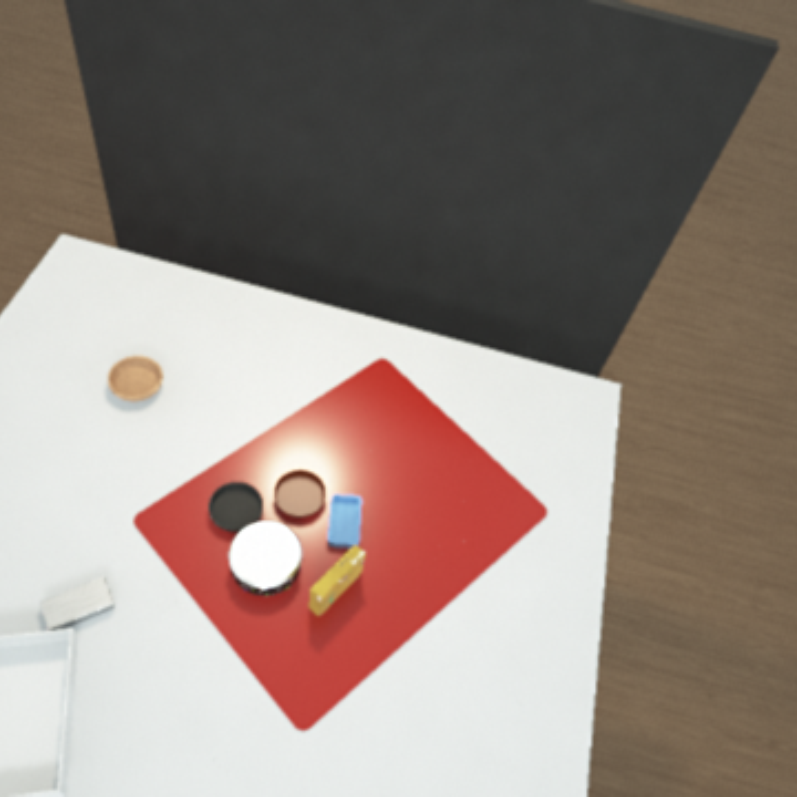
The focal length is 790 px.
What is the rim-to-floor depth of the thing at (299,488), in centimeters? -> Roughly 1.2 centimetres
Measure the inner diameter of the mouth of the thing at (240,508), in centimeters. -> Roughly 6.4 centimetres
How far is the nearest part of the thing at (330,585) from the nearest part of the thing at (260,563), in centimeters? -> Roughly 3.3 centimetres
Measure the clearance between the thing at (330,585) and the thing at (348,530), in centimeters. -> Roughly 2.1 centimetres
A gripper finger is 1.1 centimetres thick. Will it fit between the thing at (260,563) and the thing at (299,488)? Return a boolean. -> True
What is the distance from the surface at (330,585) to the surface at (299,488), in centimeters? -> Roughly 16.9 centimetres
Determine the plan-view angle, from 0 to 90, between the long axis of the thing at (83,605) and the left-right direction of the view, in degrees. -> Roughly 28 deg
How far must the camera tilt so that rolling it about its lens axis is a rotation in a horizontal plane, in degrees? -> Roughly 37 deg
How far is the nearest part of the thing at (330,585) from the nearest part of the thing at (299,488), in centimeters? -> Roughly 7.9 centimetres
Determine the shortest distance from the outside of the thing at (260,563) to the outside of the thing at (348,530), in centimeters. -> Roughly 3.7 centimetres
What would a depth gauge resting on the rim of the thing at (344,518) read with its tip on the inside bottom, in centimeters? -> Roughly 0.9 centimetres
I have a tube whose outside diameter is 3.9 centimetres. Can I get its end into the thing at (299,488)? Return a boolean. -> True
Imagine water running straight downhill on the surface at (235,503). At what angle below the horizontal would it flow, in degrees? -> Roughly 0 deg
